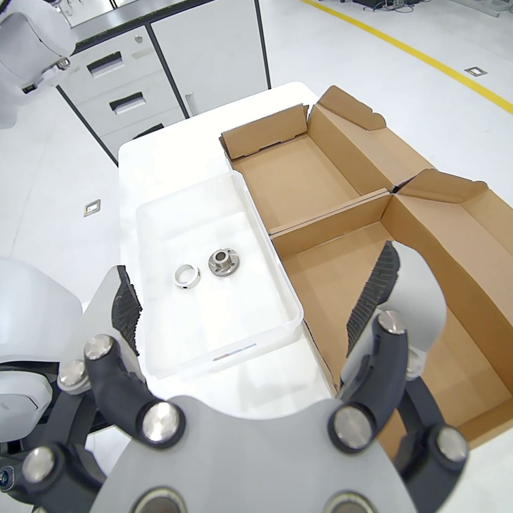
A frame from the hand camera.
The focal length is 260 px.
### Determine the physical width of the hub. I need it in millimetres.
56

